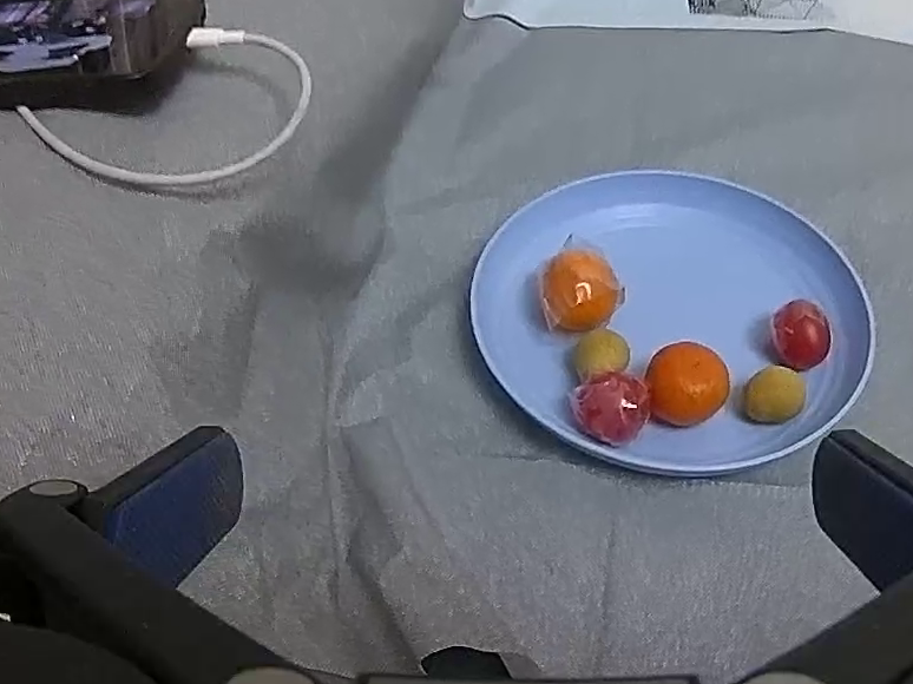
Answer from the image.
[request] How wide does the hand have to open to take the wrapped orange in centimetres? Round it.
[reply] I'd put it at 4 cm.
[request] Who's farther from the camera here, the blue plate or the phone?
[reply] The blue plate is further away.
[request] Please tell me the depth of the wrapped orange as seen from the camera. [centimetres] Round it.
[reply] About 41 cm.
